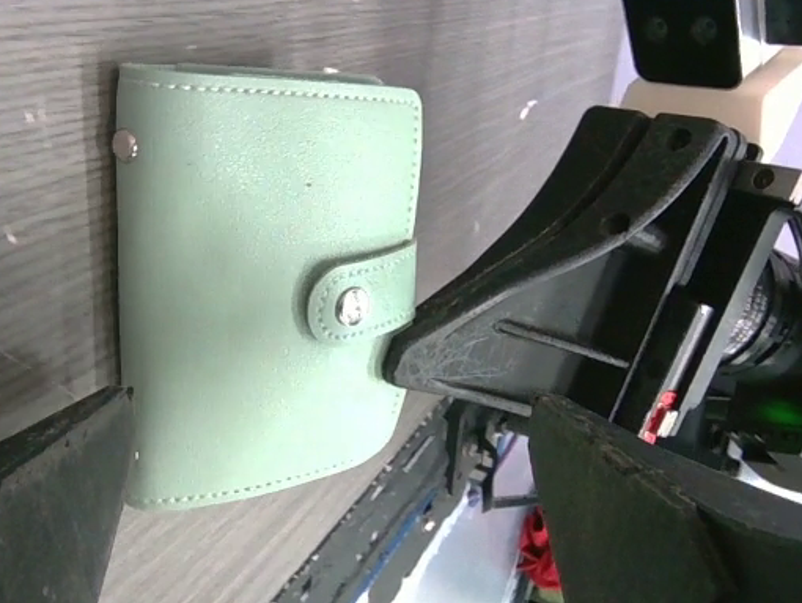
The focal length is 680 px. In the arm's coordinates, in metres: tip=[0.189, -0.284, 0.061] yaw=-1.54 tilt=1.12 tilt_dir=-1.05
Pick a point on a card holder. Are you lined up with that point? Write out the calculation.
Card holder: at (269, 158)
Where the gripper would land if lowered vertically: (236, 374)
Gap right in the image ≈ 0.013 m
Gap up in the image ≈ 0.049 m
Image right, in the arm's axes = (cos(yaw), sin(yaw)) = (cos(-1.54), sin(-1.54)) = (0.031, -1.000)
Image up, in the arm's axes = (-sin(yaw), cos(yaw)) = (1.000, 0.031)
Move = gap right · image right + gap up · image up = 0.013 · (0.031, -1.000) + 0.049 · (1.000, 0.031) = (0.049, -0.011) m
New position = tip + move = (0.189, -0.284) + (0.049, -0.011) = (0.238, -0.295) m
Length of the move = √(0.049² + (-0.011)²) = 0.050 m
Lined up (within 0.02 m)? 0.050 ≥ 0.02, so no
